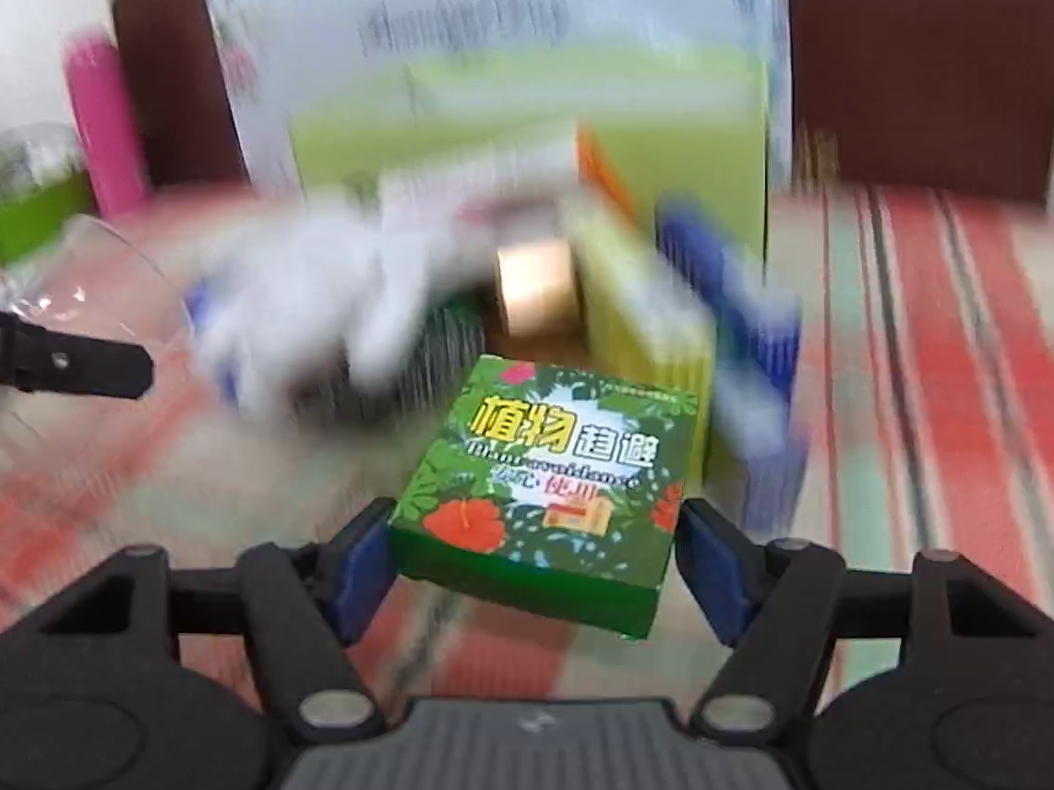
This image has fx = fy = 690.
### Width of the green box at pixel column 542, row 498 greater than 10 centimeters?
No

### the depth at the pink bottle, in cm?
52.2

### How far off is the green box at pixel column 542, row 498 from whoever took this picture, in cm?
12.5

